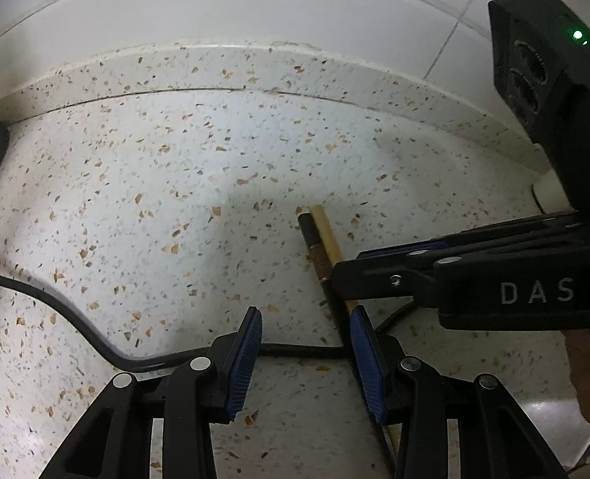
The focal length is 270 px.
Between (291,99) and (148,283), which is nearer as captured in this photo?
(148,283)

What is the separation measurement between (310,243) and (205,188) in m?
0.08

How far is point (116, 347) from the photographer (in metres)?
0.11

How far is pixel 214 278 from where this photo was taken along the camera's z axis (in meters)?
0.14

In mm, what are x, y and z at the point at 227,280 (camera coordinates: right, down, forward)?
(-36, 22, 139)

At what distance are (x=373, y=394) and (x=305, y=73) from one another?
0.23 meters

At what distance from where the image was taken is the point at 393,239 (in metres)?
0.17

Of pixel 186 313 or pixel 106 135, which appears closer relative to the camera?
pixel 186 313

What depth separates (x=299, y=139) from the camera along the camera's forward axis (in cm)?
19.5

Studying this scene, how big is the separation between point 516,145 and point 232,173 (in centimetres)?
36.6

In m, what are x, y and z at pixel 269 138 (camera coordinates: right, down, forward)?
(-0.020, -0.076, 0.190)

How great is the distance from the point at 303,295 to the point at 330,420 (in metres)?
0.07

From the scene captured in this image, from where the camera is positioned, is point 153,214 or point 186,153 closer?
point 153,214

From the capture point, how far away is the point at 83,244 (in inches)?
5.06

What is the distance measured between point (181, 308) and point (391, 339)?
10.2cm

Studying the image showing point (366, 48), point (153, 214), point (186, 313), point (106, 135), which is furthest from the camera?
point (366, 48)

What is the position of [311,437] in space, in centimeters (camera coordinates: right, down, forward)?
(0.8, 10.0, 10.9)

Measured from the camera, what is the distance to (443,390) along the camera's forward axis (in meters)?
0.06

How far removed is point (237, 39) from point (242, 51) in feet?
0.05

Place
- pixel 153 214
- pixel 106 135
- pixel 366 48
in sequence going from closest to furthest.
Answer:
pixel 153 214 → pixel 106 135 → pixel 366 48

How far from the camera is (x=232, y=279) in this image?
0.14m

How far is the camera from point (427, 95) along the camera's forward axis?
8.47 inches

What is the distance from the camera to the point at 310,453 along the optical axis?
10.4cm
